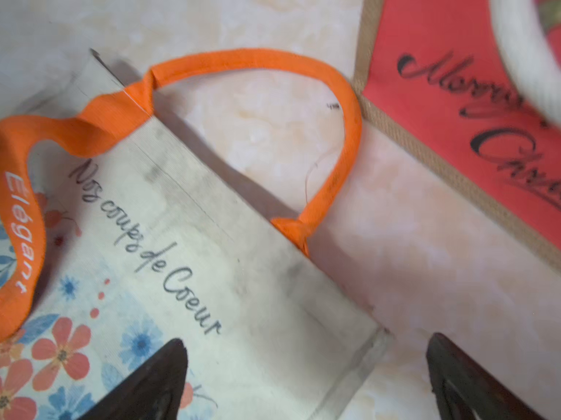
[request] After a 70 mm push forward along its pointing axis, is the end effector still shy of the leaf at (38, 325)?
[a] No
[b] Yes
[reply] a
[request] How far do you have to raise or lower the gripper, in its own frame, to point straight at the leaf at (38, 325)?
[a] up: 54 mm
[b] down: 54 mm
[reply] b
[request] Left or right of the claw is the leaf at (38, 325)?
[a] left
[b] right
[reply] a
